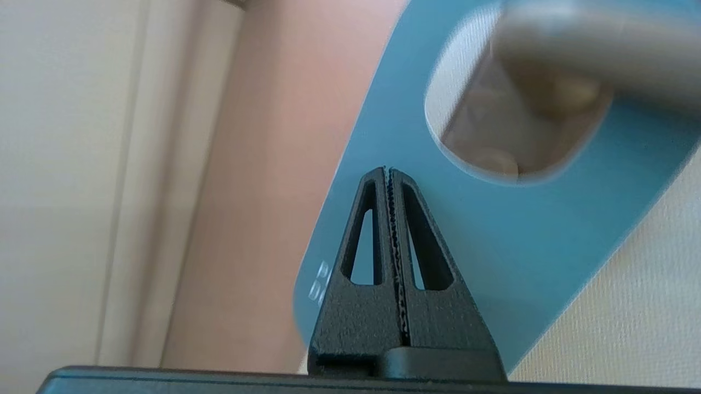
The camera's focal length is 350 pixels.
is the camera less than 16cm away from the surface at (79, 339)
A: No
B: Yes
A
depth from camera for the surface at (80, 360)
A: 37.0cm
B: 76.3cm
A
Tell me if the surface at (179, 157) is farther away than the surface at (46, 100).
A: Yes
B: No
A
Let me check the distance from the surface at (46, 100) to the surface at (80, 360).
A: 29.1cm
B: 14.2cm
A
